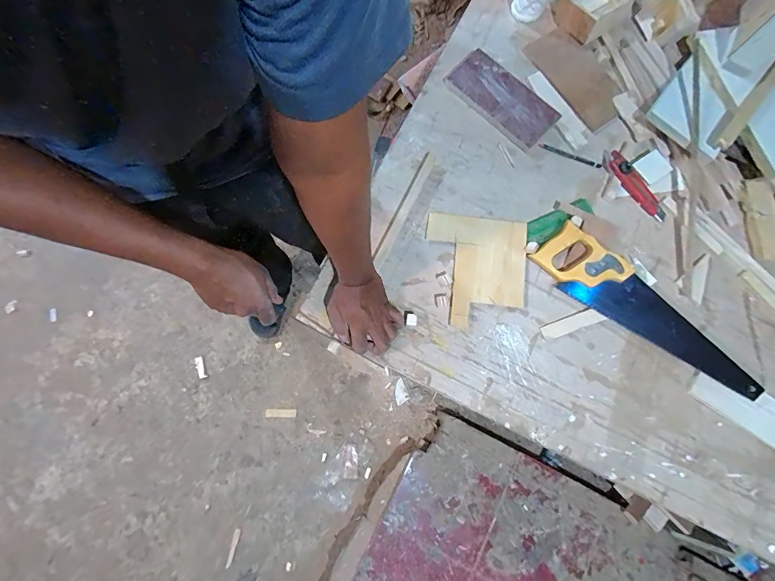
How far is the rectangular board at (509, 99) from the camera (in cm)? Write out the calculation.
Edge pixels: (459, 63), (544, 134)
Actual size ≈ 21.2 cm
Apparent size = √((544 − 459)² + (134 − 63)²) = 111 px
Focal length ≈ 370 px
Distance from the camera = focal length × actual size ÷ apparent size = 370 × 21.2 ÷ 111 = 70.7 cm
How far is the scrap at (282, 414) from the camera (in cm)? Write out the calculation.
Edge pixels: (264, 413), (296, 413)
Actual size ≈ 10.9 cm
Apparent size = 296 − 264 = 32 px
Distance from the camera = focal length × actual size ÷ apparent size = 370 × 10.9 ÷ 32 = 126.0 cm
